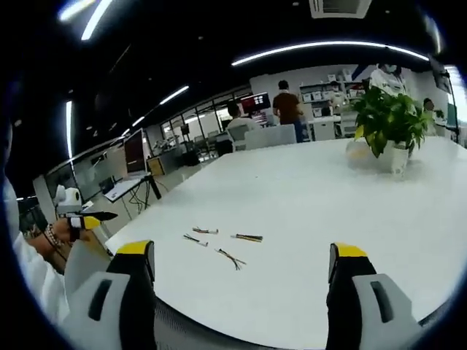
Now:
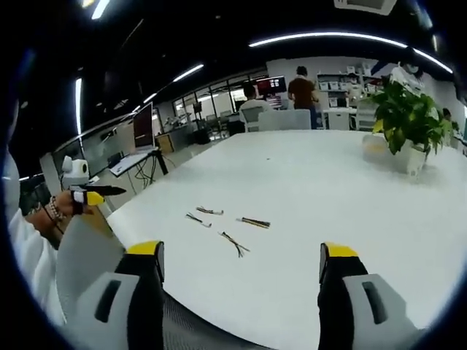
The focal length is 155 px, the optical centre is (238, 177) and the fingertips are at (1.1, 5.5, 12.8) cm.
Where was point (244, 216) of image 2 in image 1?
[238, 232]
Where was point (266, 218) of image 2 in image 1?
[258, 233]
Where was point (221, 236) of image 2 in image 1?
[218, 253]
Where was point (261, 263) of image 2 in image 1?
[257, 274]
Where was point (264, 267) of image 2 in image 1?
[260, 277]
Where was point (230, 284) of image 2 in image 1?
[230, 295]
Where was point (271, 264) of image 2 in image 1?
[266, 273]
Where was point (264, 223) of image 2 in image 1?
[257, 237]
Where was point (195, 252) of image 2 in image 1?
[195, 269]
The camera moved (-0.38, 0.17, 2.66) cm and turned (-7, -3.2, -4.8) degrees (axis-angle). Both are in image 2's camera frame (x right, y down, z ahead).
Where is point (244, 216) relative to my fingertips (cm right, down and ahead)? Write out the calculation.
Same point in image 1: (238, 232)
Lens distortion: small
Corrected for the turn = (238, 232) rotated by (7, 3.2, 4.8) degrees = (243, 212)
Shift in y = 212 - 216 = -4 px, too small to triangulate
Depth by eye ≈ 36.9 cm
Right of the camera ≈ 1.6 cm
Down from the camera ≈ 9.4 cm
From the fingertips = (right, down, depth) - fingertips = (1.6, 9.4, 36.9) - (1.1, 5.5, 12.8) = (0.5, 3.9, 24.1) cm
Would the fingertips close on that exact spot? no
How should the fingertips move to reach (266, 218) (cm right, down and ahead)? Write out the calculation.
Same point in image 1: (258, 233)
Lens distortion: small
Corrected for the turn = (258, 233) rotated by (7, 3.2, 4.8) degrees = (262, 215)
Shift in x = 262 - 266 = -4 px, too small to triangulate
Depth by eye ≈ 34.5 cm
Right of the camera ≈ 6.5 cm
Down from the camera ≈ 9.4 cm
From the fingertips = (right, down, depth) - fingertips = (6.5, 9.4, 34.5) - (1.1, 5.5, 12.8) = (5.4, 3.9, 21.7) cm
Would the fingertips close on that exact spot? no
